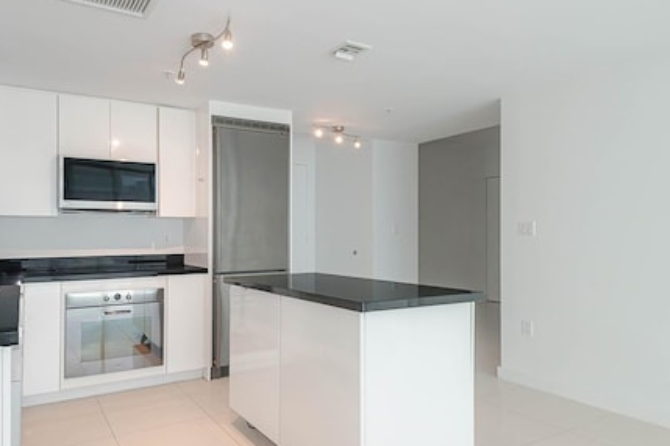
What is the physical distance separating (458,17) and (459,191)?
4.99m

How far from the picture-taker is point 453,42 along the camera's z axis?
2.81 m

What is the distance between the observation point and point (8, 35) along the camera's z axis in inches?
90.4

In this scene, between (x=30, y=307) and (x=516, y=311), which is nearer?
(x=30, y=307)

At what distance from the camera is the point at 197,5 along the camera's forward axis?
214cm

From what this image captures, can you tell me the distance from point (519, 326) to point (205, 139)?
2.91 meters

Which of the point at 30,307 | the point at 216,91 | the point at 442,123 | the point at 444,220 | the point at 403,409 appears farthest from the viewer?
the point at 444,220

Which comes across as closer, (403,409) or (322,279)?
(403,409)

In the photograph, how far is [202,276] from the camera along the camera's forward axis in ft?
11.9

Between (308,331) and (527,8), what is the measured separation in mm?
1883

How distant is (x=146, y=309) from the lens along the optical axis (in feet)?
11.0

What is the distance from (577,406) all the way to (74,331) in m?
3.52

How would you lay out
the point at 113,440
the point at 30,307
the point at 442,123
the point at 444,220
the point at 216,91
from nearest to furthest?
the point at 113,440 → the point at 30,307 → the point at 216,91 → the point at 442,123 → the point at 444,220

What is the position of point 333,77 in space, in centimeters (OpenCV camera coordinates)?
(-3, -102, 330)

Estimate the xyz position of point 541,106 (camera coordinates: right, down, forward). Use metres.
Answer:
(1.50, -0.86, 3.73)

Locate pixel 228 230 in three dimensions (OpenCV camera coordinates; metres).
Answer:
(-0.90, 0.06, 3.76)

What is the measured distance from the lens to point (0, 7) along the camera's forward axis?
202 cm

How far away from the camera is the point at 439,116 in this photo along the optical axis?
4.62 metres

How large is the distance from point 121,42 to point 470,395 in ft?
8.36

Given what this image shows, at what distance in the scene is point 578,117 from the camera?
352 cm

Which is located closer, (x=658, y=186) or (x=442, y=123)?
(x=658, y=186)

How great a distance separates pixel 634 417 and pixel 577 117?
2.01m

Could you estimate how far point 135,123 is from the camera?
3.59 metres
